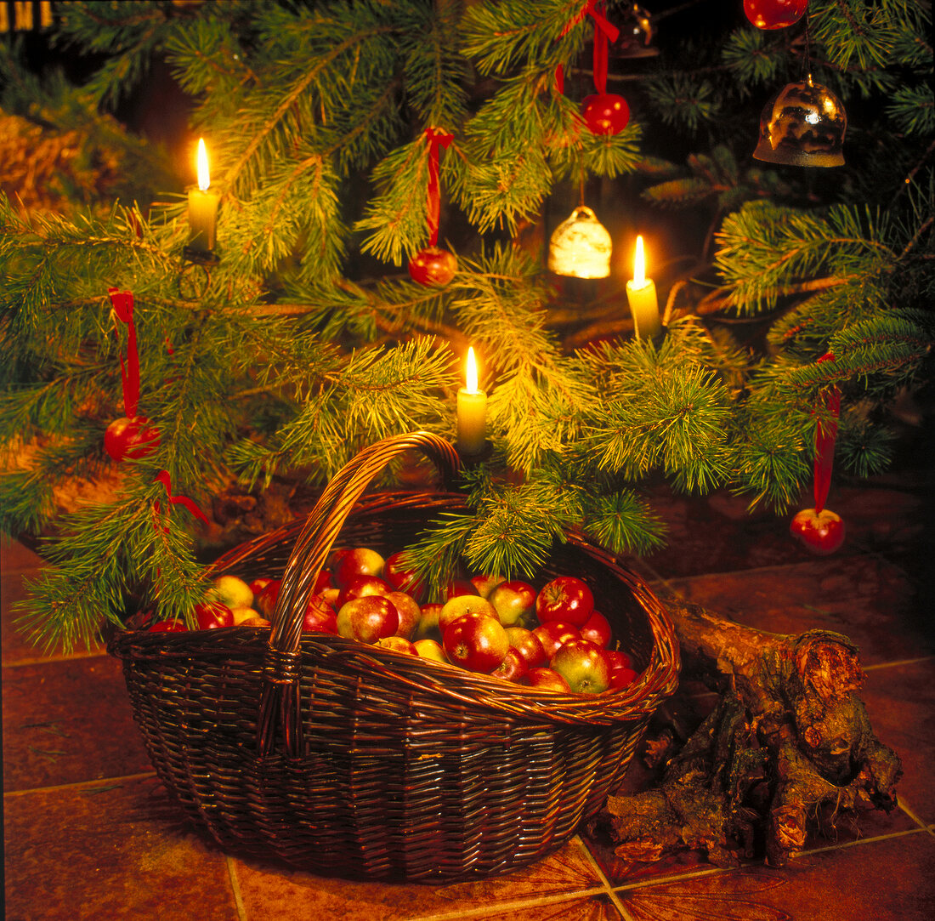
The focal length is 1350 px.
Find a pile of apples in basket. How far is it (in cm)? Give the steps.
Location: (445, 629)
Opposite edges: (157, 622), (628, 656)
Apparent size = sqrt((628 - 157)^2 + (656 - 622)^2) = 472 px
True size: about 43.4 cm
Distance = focal length * true size / apparent size = 1350 * 43.4 / 472 = 124.1 cm
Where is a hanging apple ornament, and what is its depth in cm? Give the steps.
Location: (823, 518)
Opposite edges: (817, 554), (832, 355)
Apparent size = sqrt((832 - 817)^2 + (554 - 355)^2) = 200 px
True size: about 18.8 cm
Distance = focal length * true size / apparent size = 1350 * 18.8 / 200 = 126.9 cm
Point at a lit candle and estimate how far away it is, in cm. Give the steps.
Location: (202, 207)
Opposite edges: (201, 252), (203, 139)
Apparent size = sqrt((203 - 201)^2 + (252 - 139)^2) = 113 px
True size: about 10.7 cm
Distance = focal length * true size / apparent size = 1350 * 10.7 / 113 = 127.8 cm
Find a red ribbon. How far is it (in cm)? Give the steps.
Location: (825, 441)
Opposite edges: (820, 510), (833, 355)
Apparent size = sqrt((833 - 820)^2 + (510 - 355)^2) = 156 px
True size: about 14.1 cm
Distance = focal length * true size / apparent size = 1350 * 14.1 / 156 = 122.0 cm
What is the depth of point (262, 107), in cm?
138.2
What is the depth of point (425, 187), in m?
1.352
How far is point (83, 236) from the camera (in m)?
1.222
